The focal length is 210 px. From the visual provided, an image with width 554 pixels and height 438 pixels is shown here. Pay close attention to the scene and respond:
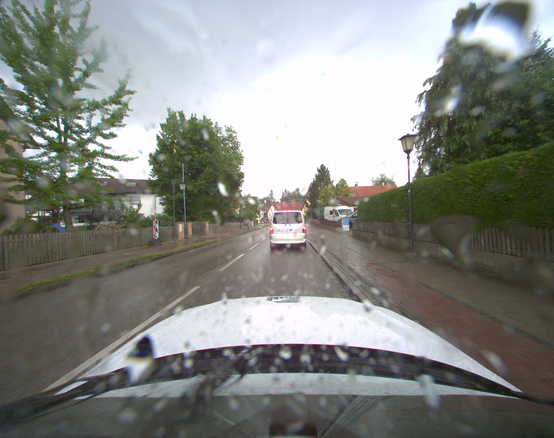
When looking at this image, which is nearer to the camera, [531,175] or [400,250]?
[531,175]

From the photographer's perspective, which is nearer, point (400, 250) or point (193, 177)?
point (400, 250)

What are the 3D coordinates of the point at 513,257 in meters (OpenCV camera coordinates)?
(4.59, 0.77, 4.09)

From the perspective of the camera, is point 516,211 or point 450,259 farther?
point 450,259

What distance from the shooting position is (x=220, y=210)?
2571 cm

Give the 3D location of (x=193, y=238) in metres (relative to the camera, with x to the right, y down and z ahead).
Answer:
(-7.66, 1.77, 18.13)

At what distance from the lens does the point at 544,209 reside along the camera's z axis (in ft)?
11.7

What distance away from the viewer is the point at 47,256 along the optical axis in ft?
23.1

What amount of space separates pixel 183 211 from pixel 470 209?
71.2 feet

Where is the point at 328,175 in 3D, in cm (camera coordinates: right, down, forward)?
(816, -711, 3549)

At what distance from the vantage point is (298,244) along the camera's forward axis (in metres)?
9.92

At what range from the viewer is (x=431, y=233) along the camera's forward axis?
646cm

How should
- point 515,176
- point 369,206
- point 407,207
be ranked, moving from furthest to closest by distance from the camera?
point 369,206 > point 407,207 > point 515,176

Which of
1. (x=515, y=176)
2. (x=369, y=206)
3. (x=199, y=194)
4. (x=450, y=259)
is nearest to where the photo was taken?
(x=515, y=176)

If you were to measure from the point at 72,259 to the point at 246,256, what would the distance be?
648cm

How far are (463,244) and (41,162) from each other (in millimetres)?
15094

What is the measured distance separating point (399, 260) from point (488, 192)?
270 cm

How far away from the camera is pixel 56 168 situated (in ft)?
25.1

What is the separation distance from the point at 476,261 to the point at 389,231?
445 cm

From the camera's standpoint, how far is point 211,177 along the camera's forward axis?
21905mm

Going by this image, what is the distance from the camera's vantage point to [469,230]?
5.11m

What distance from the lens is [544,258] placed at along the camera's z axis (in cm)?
363

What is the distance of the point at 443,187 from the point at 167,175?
20415 millimetres
